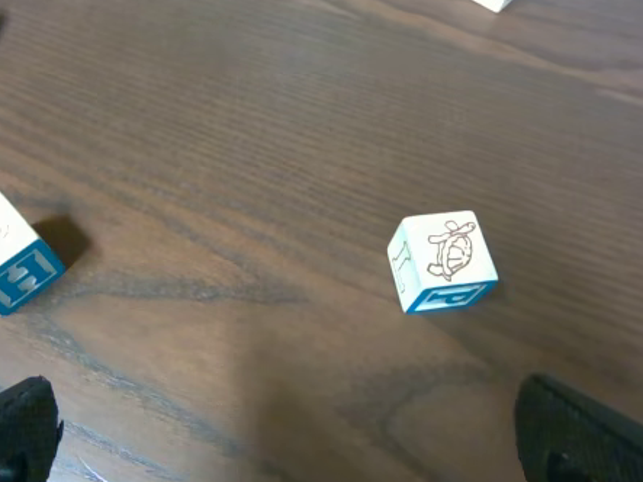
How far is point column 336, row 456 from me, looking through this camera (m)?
It's 0.170 metres away.
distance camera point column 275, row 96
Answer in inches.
I'd say 9.7 inches.
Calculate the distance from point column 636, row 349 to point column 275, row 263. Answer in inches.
I'd say 6.0 inches.
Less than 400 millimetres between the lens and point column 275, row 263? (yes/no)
yes
